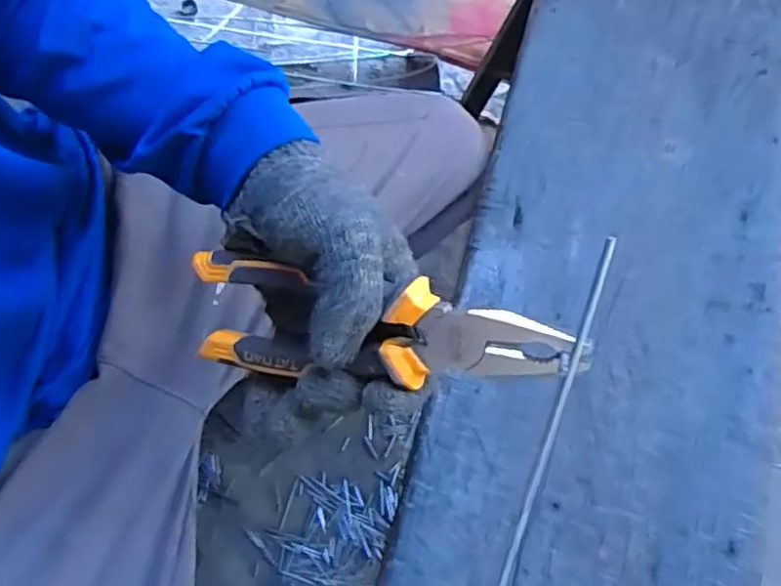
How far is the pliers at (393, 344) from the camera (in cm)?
31.1
